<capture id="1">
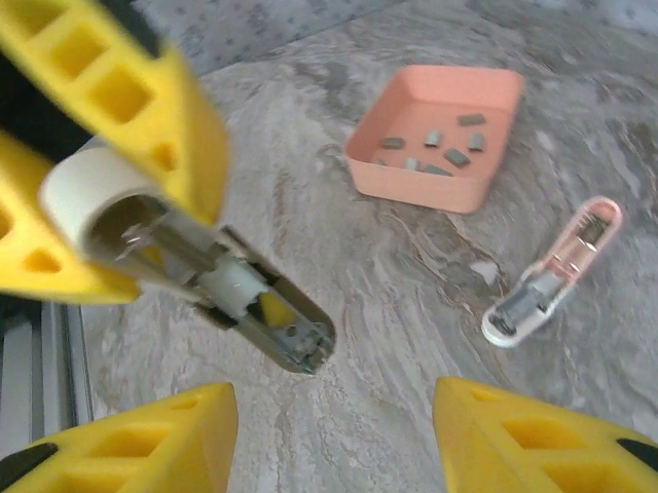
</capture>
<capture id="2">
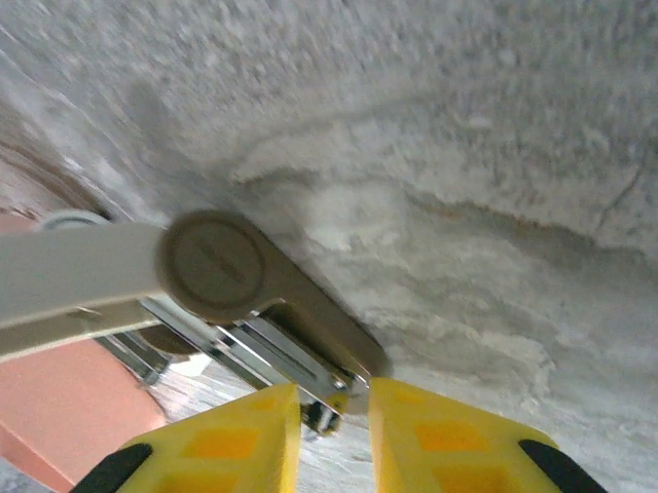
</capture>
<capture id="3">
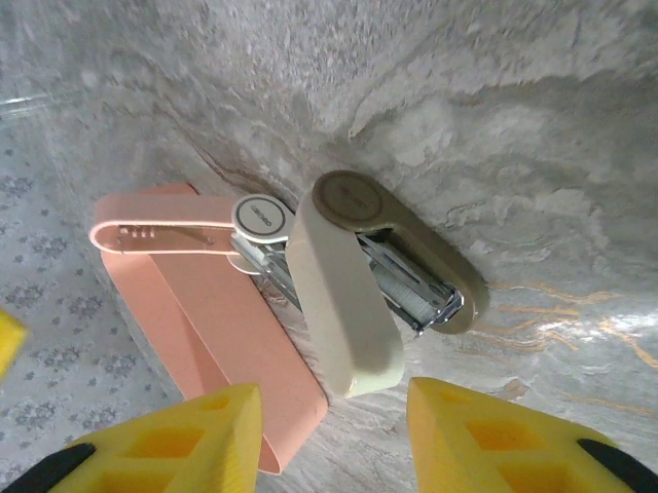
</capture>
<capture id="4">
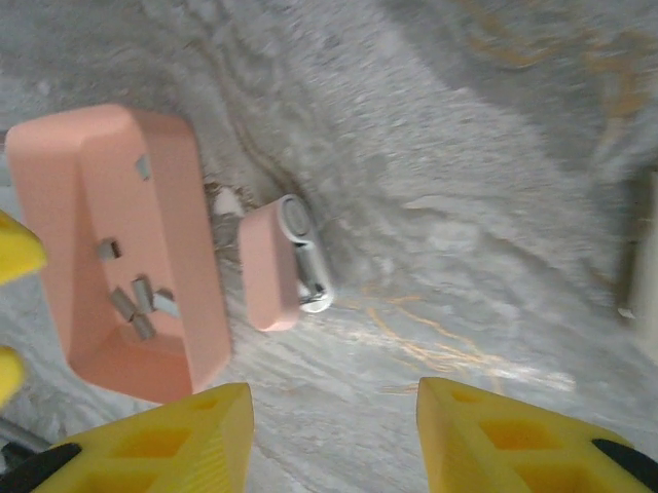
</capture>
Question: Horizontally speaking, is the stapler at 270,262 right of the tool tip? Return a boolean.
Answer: false

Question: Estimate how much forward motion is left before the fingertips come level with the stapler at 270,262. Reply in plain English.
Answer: Something like 100 mm.

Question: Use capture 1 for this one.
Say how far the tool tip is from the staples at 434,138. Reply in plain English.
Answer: The staples at 434,138 are 362 mm away.

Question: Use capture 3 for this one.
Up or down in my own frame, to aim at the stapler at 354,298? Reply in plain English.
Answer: Go up.

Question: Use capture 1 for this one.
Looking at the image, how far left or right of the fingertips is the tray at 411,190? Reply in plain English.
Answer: Roughly 69 mm to the right.

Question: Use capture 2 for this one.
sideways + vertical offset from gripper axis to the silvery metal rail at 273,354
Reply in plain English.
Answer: 14 mm to the left and 12 mm up, roughly.

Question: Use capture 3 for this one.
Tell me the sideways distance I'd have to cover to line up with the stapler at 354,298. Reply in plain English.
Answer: 5 mm to the right or so.

